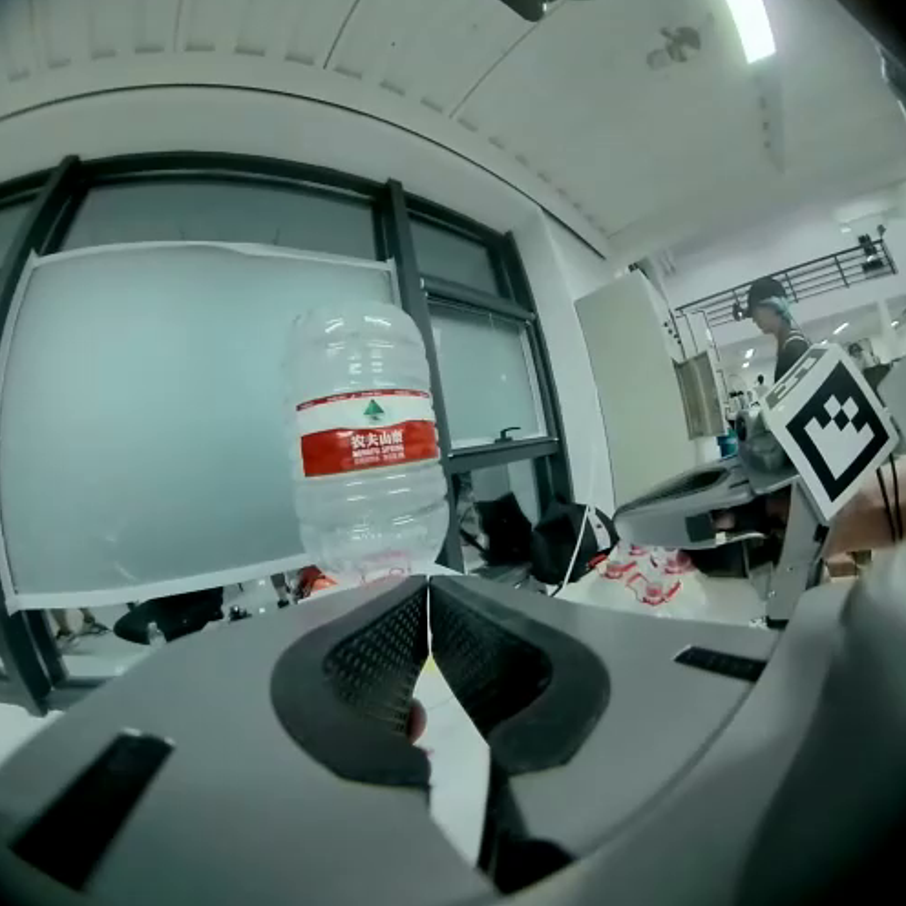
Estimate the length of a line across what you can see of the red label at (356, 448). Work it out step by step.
Physical size ≈ 18.5 cm
Edges: (302, 455), (436, 439)
Size in the image = √((436 − 302)² + (455 − 439)²) = 135 px
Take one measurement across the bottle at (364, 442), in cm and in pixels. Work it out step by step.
Physical size ≈ 19.8 cm
Edges: (293, 452), (435, 433)
Size in the image = √((435 − 293)² + (452 − 433)²) = 143 px
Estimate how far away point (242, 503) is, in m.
0.754
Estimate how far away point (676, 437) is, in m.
1.021
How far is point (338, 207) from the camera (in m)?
1.122
